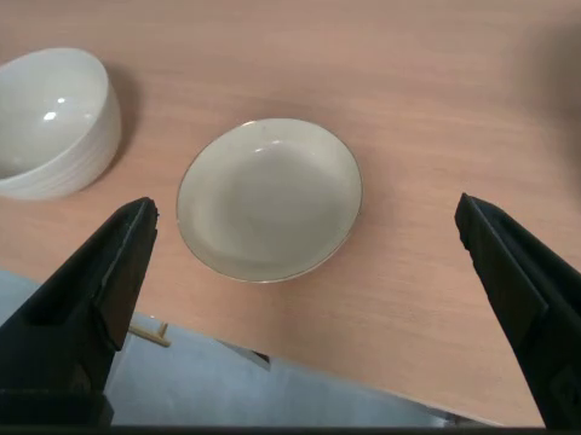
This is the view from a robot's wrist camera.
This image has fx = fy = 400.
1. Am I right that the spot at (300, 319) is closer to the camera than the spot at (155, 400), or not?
yep
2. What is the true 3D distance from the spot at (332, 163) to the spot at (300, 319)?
13.3 centimetres
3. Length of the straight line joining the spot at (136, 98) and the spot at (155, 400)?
87.7 centimetres
